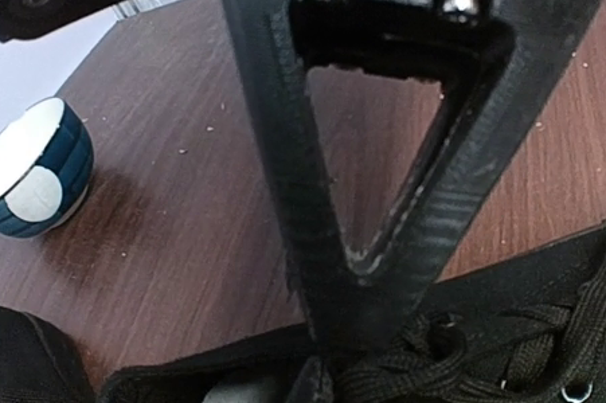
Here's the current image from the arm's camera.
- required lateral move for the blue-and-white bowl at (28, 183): Left
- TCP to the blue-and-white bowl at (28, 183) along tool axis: 0.147 m
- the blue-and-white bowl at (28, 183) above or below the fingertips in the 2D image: Above
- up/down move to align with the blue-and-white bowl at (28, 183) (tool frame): Down by 0.039 m
